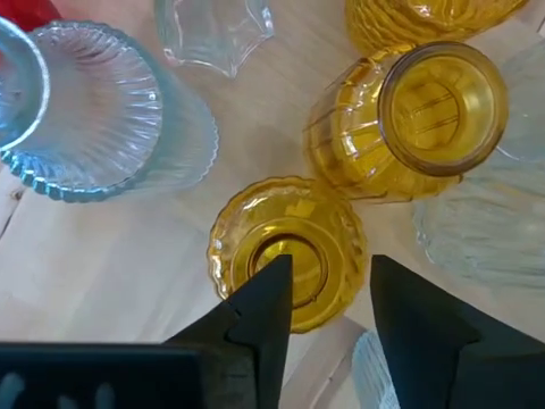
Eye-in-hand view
Q: Suppose a pointer is wrongly resting on the larger amber vase at x=387, y=23 instead of the stray amber vase at x=284, y=217. To fix it, should it slide right or left in the picture?
A: left
Q: If you cropped rows off the top of the photo one at a time, which of the larger amber vase at x=387, y=23 or the stray amber vase at x=284, y=217 would disappear first?
A: the larger amber vase
